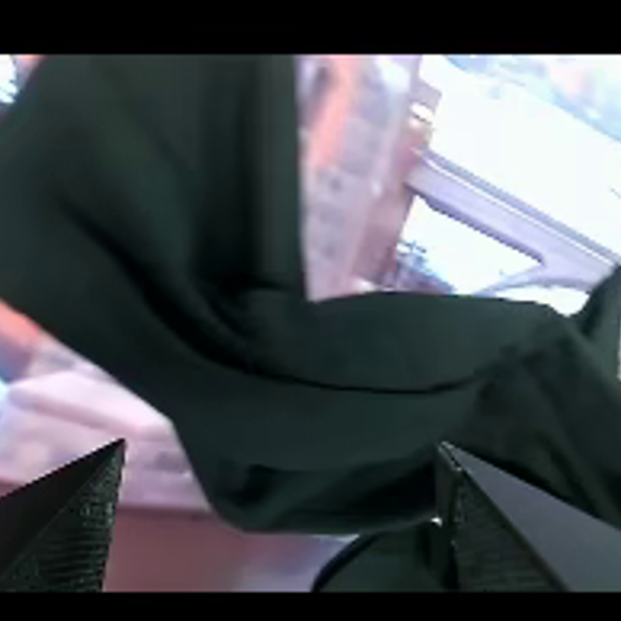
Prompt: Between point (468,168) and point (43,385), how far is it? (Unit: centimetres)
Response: 22.6 centimetres

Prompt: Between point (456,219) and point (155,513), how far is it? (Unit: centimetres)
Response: 20.0 centimetres

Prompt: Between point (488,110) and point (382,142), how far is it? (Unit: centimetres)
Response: 6.4 centimetres

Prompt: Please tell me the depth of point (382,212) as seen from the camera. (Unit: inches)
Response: 14.2 inches

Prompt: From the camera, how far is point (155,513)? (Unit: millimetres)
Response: 332 millimetres

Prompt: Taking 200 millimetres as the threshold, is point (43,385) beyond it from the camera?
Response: yes

